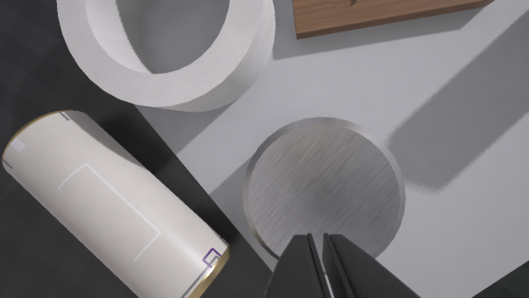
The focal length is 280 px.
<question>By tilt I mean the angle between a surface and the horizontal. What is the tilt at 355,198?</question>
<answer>0°.</answer>
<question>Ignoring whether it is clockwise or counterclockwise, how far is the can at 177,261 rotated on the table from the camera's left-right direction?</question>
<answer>41°.</answer>
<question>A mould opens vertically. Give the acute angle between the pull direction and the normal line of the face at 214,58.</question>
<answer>0°.</answer>
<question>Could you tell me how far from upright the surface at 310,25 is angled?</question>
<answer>90°.</answer>
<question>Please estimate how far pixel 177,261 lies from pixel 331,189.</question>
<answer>88 mm.</answer>
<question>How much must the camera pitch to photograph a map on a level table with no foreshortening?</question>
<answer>9°.</answer>
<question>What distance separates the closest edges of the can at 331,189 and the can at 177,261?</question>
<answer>20 mm.</answer>
